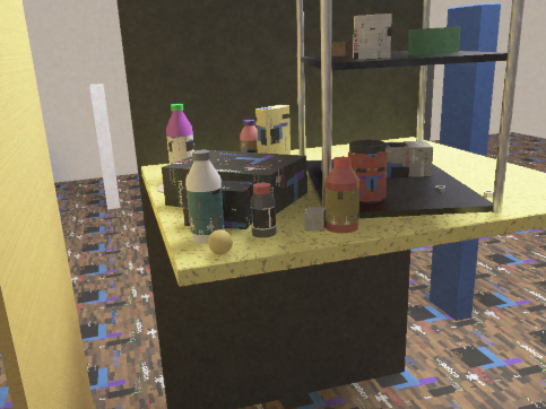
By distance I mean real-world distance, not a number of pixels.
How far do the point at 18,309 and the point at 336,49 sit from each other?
2.851ft

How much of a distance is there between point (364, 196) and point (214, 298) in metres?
0.825

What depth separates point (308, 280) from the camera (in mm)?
1770

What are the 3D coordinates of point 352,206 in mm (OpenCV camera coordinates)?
(135, 3, 898)

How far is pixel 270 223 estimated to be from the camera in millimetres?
898

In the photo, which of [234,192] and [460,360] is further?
[460,360]

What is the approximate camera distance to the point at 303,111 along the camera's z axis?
1374 millimetres

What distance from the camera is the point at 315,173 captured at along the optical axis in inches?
50.28

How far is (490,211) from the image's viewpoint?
988 millimetres

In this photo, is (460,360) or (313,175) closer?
(313,175)

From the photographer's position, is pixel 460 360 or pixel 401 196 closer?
pixel 401 196

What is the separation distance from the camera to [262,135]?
1.378 m

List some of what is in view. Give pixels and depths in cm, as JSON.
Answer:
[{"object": "bottle", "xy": [179, 135], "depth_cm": 127.7}]

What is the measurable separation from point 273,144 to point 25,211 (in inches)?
26.00

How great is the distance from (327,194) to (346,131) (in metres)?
0.798

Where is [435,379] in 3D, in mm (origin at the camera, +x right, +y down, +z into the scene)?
(609, 654, 1966)

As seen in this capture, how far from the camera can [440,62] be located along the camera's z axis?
2.968 ft

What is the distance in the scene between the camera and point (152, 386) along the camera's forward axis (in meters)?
1.957
